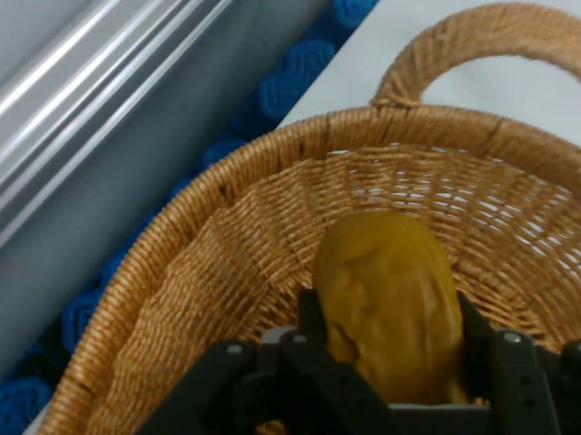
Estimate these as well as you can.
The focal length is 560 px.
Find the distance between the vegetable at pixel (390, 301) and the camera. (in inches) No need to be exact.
6
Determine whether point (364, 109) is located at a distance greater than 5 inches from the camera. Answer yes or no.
Yes.
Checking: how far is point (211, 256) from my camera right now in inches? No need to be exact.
10
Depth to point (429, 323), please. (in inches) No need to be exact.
6
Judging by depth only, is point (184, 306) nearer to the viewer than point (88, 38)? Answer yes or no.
Yes.
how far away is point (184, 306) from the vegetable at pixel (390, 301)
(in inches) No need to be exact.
5
